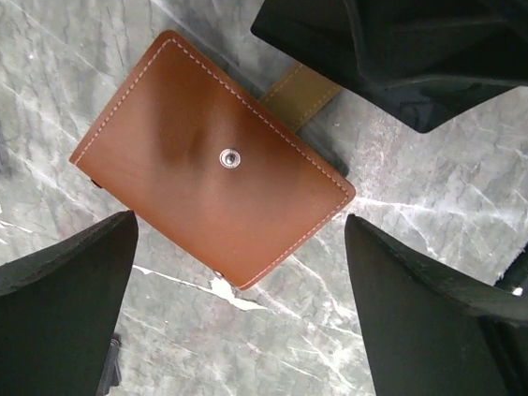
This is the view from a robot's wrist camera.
- fingertips → the wallet near column 192, row 154: 4.1 centimetres.
